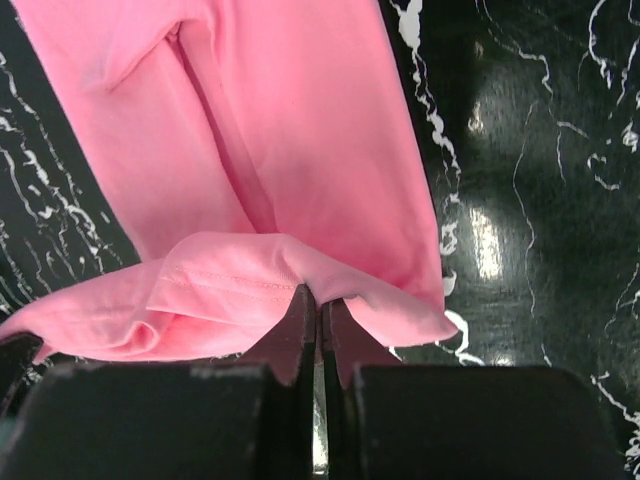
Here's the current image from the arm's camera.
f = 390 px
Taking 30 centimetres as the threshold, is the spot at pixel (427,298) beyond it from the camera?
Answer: no
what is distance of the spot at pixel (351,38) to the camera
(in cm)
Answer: I'd estimate 20.2 centimetres.
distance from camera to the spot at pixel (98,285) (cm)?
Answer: I'd estimate 21.0 centimetres.
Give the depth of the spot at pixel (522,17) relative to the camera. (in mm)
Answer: Around 185 millimetres.
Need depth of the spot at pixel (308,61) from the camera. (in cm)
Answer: Maybe 21.2 centimetres.
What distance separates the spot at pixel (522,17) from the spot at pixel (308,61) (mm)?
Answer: I'd say 107 millimetres.
